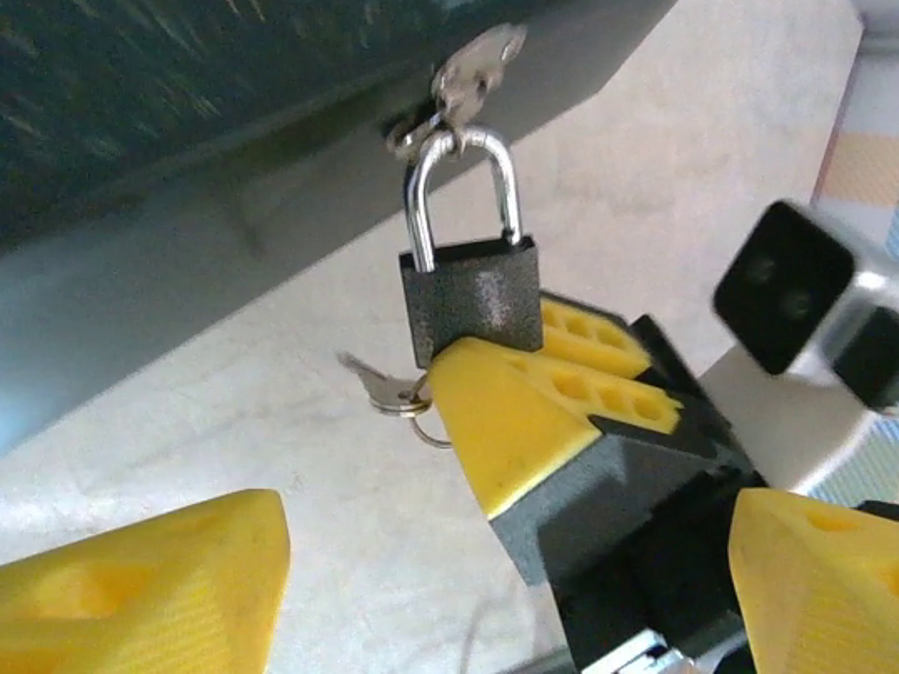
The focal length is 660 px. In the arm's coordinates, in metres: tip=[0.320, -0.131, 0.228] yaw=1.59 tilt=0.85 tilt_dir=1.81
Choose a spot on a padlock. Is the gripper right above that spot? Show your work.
Padlock: at (467, 289)
Where the gripper would land: (56, 265)
Offset right in the image ≈ 0.040 m
Offset up in the image ≈ 0.015 m, ignoring height (the point only appears below the landing spot because of the viewpoint)
Image right, in the arm's axes = (cos(yaw), sin(yaw)) = (cos(1.59), sin(1.59)) = (-0.019, 1.000)
Image up, in the arm's axes = (-sin(yaw), cos(yaw)) = (-1.000, -0.019)
Move = offset right · image right + offset up · image up = 0.040 · (-0.019, 1.000) + 0.015 · (-1.000, -0.019) = (-0.016, 0.040) m
Goal = tip + move = (0.320, -0.131) + (-0.016, 0.040) = (0.304, -0.091) m
Length of the move = √((-0.016)² + 0.040²) = 0.043 m
Lined up (within 0.02 m)? 0.043 ≥ 0.02, so no
